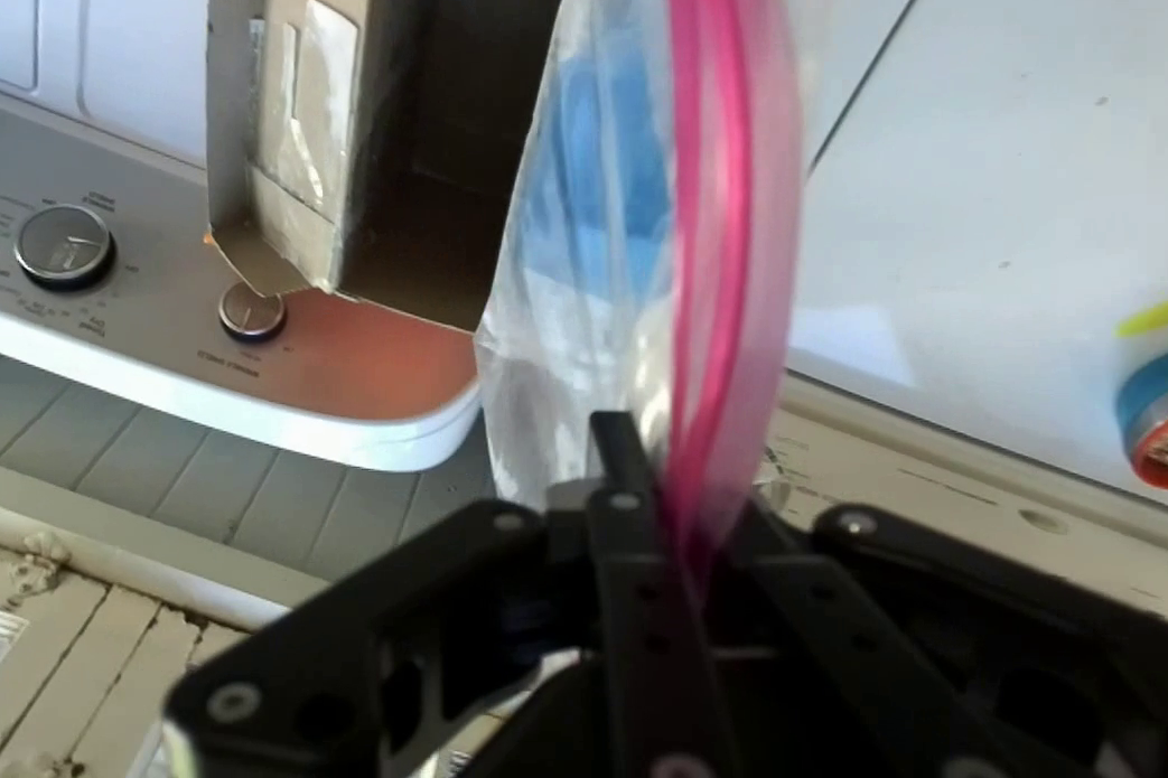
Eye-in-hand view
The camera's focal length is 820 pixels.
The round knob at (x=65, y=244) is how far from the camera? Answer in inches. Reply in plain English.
The estimated depth of the round knob at (x=65, y=244) from the camera is 24.7 in.

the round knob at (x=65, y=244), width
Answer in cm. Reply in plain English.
A grasp on the round knob at (x=65, y=244) requires a jaw opening of about 7.2 cm.

